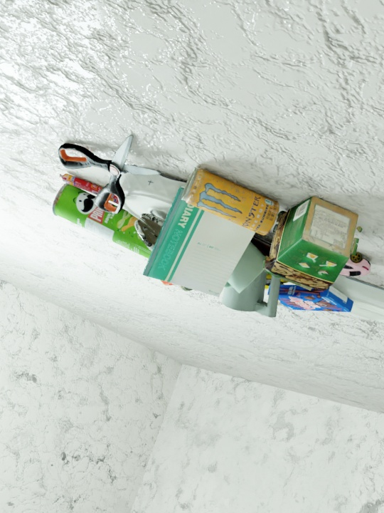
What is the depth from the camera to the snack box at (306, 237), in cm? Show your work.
Opposite edges: (326, 200), (299, 284)
Physical size across the line of sight ≈ 13.4 cm
Size in pixels = √((326 − 299)² + (284 − 200)²) = 88 px
Focal length ≈ 650 px
Distance from the camera = focal length × physical size / size in pixels = 650 × 13.4 / 88 = 99.0 cm
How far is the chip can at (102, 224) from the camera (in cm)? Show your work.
Opposite edges: (53, 204), (150, 251)
Physical size across the line of sight ≈ 21.1 cm
Size in pixels = √((150 − 53)² + (251 − 204)²) = 108 px
Distance from the camera = focal length × physical size / size in pixels = 650 × 21.1 / 108 = 127.0 cm
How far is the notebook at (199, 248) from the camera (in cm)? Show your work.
Opposite edges: (184, 188), (145, 275)
Physical size across the line of sight ≈ 16.4 cm
Size in pixels = √((184 − 145)² + (275 − 188)²) = 95 px
Distance from the camera = focal length × physical size / size in pixels = 650 × 16.4 / 95 = 112.2 cm
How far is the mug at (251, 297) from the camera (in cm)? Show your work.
Opposite edges: (220, 294), (278, 294)
Physical size across the line of sight ≈ 11.4 cm
Size in pixels = 278 − 220 = 58 px
Distance from the camera = focal length × physical size / size in pixels = 650 × 11.4 / 58 = 127.8 cm
